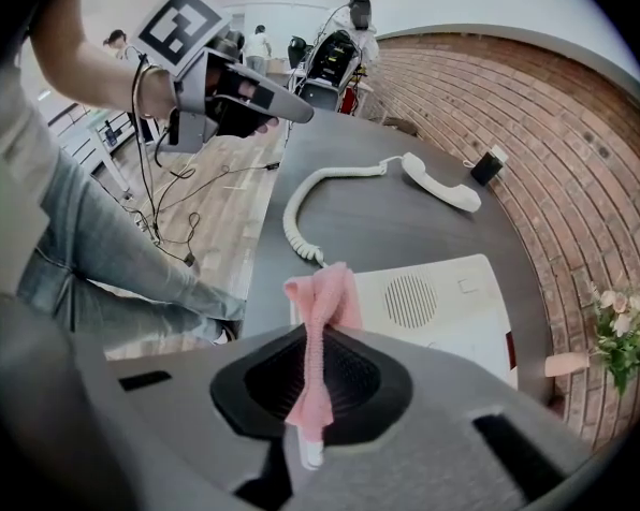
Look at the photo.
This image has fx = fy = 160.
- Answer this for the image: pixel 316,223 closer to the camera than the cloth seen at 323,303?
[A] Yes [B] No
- [B] No
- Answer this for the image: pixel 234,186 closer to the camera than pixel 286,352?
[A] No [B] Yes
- [A] No
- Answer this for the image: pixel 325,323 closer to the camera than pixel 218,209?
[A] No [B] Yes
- [B] Yes
